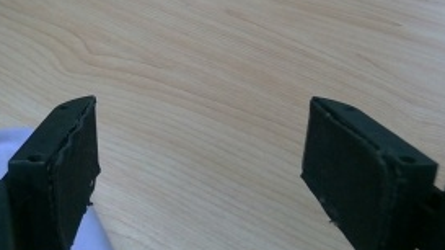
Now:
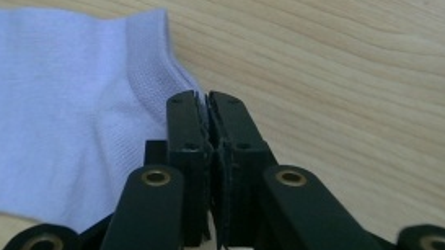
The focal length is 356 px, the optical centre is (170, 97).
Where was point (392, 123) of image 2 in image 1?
hidden
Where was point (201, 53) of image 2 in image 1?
[228, 168]
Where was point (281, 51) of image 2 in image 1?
[286, 170]
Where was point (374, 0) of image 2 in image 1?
hidden
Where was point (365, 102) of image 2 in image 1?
hidden
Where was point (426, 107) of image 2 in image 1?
hidden
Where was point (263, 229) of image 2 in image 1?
on the gripper
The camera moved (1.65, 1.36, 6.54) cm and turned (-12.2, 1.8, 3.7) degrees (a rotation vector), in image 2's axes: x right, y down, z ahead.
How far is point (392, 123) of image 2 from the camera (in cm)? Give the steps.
Match in image 1: hidden, so can't triangulate
Estimated depth ~ 13.8 cm
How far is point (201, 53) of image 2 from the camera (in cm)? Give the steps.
Match in image 1: (228, 168)
Lens distortion: small
Without the rotation = (228, 168) rotated by (12.2, -1.8, -3.7) degrees = (218, 88)
Parallax in y = 88 - 53 = 35 px
Pixels from centre = 88 - 97 = -9 px
Depth = (focal length * move down - pixels from centre * move ahead) / parallax = (356 * 1.36 - (-9) * 6.54) / 35 = (484.16 - (-58.86)) / 35 = 543.02 / 35 = 15.5 cm
